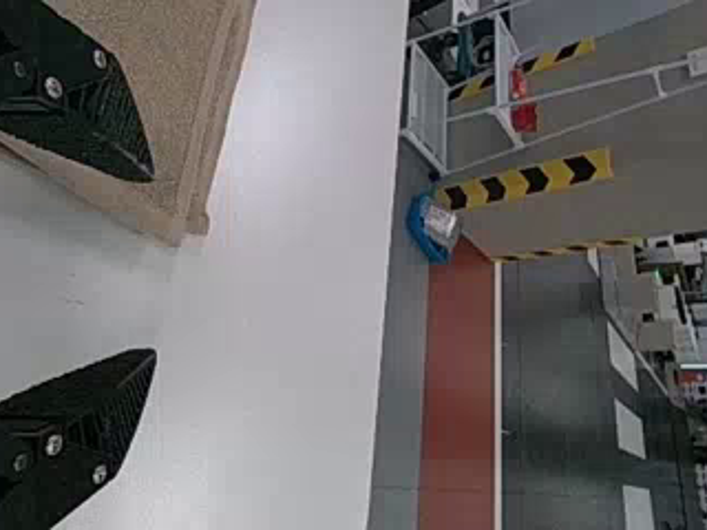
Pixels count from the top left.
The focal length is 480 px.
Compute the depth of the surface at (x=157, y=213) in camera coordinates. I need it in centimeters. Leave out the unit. 26
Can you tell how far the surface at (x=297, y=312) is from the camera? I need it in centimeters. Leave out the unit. 36
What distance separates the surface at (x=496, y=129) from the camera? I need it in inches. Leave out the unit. 93
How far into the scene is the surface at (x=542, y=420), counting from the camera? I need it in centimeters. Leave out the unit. 347
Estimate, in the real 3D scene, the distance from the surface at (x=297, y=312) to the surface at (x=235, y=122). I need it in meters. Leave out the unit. 0.14
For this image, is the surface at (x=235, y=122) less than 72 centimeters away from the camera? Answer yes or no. Yes
